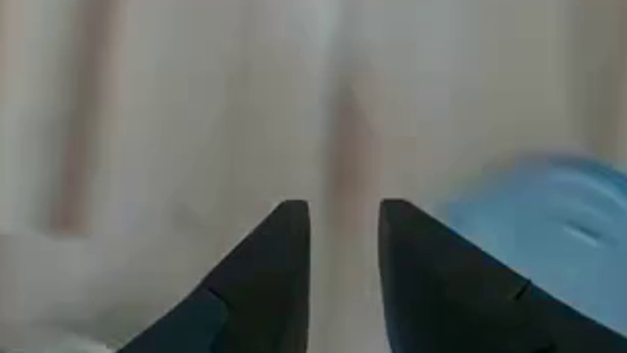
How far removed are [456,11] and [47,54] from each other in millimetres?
163

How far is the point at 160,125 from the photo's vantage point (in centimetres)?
25.5

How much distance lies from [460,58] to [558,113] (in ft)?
0.14

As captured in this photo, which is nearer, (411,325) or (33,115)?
(411,325)

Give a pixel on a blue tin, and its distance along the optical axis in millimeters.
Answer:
(572, 245), 258 millimeters

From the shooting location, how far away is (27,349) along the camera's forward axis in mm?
249

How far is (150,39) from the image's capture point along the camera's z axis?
0.844ft

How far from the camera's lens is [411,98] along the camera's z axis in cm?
25.9

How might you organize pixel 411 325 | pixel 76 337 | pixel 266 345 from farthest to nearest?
pixel 76 337, pixel 411 325, pixel 266 345

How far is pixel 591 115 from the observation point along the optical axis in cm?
26.1

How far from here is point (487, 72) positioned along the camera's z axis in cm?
26.1

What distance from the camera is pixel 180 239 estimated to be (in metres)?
0.25

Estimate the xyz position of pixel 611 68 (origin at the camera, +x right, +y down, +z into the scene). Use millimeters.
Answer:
(118, -43, 262)

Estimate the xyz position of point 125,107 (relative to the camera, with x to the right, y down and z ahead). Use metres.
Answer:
(-0.074, -0.027, 0.255)

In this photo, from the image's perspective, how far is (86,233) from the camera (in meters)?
0.25

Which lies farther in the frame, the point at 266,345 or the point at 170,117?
the point at 170,117

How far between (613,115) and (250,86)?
0.14 m

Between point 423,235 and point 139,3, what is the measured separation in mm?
202
